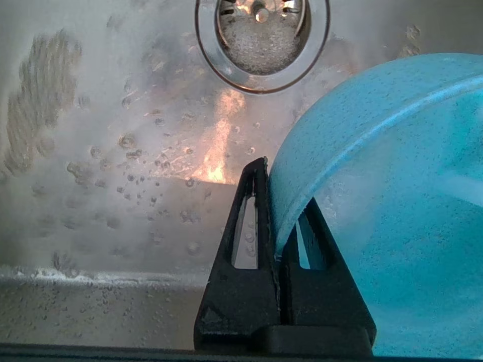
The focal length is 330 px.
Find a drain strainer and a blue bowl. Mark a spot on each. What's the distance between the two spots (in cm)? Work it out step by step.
Drain strainer: pixel (261, 35), depth: about 31.0 cm
Blue bowl: pixel (435, 114), depth: about 13.2 cm
Offset across the image: about 12.6 cm
Depth offset = 31.0 - 13.2 = 17.8 cm
Distance = sqrt(offset across the image^2 + depth offset^2) = sqrt(12.6^2 + 17.8^2) = 21.8 cm
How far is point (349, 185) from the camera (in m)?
0.152
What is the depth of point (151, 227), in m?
0.348
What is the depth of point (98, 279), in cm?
33.6
